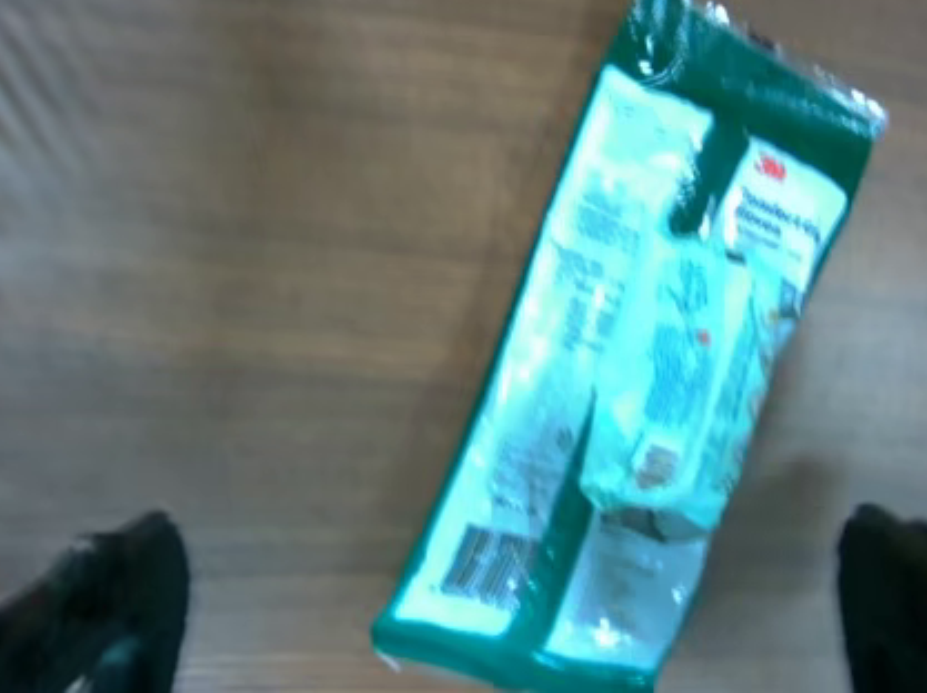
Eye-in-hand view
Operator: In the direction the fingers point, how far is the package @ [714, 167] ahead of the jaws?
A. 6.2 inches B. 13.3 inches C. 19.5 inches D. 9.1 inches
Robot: D
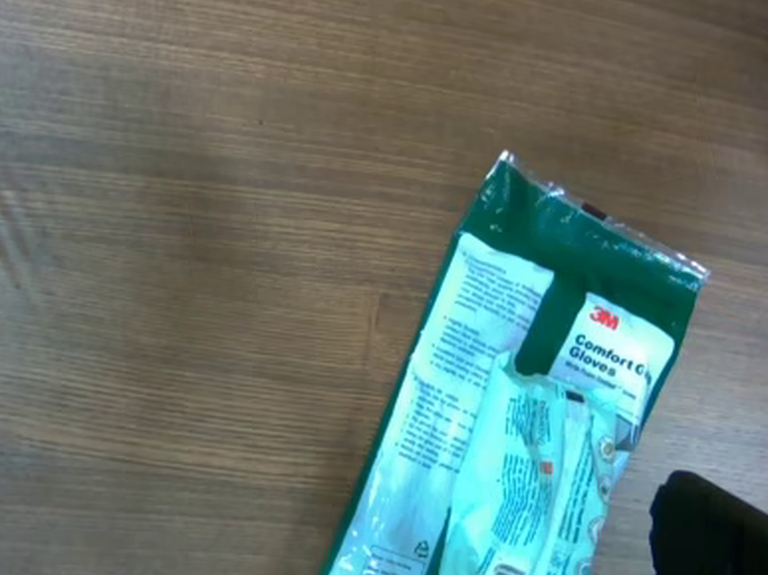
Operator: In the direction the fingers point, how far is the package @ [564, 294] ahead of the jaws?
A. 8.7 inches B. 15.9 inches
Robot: A
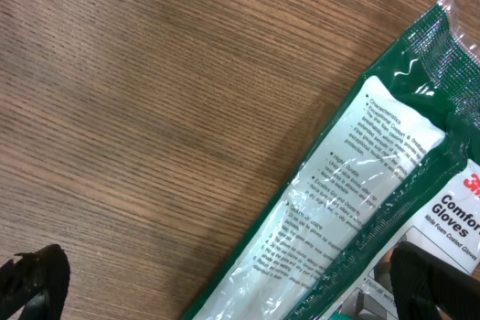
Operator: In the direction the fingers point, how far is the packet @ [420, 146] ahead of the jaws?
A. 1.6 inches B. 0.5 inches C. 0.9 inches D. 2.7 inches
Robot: D
